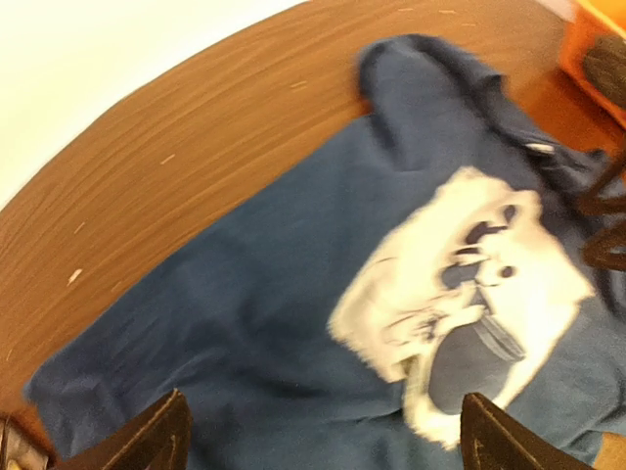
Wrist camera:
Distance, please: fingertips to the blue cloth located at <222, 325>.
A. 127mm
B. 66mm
A.
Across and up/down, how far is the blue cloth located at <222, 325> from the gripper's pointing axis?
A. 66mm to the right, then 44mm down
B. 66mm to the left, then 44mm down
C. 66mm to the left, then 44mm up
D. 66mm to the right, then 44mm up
B.
